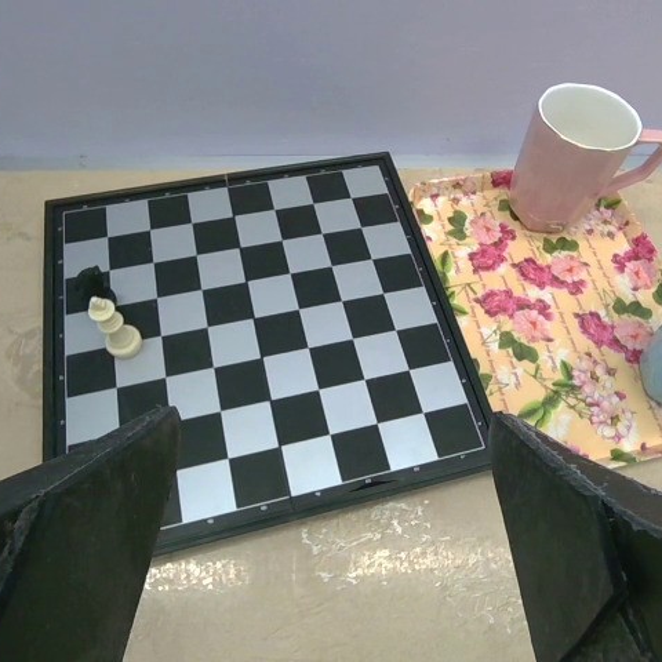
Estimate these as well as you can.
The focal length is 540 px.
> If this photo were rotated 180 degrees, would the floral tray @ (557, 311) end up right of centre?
No.
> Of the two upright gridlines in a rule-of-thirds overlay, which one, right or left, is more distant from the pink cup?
Left.
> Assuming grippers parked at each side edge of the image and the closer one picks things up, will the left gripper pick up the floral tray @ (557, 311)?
No.
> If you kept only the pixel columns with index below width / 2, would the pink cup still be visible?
No.
